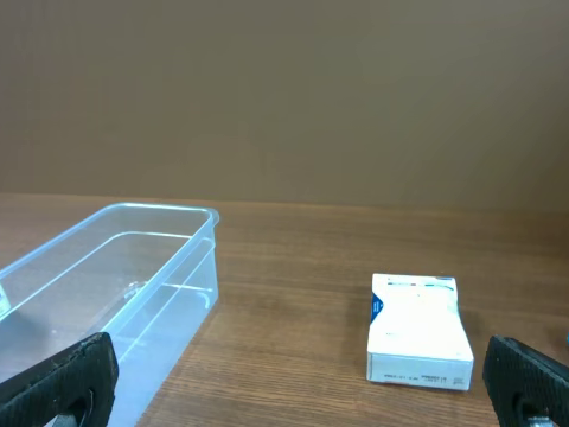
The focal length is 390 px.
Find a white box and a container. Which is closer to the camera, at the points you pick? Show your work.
White box: at (417, 344), depth ≈ 29.9 cm
Container: at (117, 279), depth ≈ 40.8 cm
Comparison: 29.9 < 40.8
Closer to the camera: white box
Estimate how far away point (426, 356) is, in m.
0.292
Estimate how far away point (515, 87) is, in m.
0.502
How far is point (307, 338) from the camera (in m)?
0.361
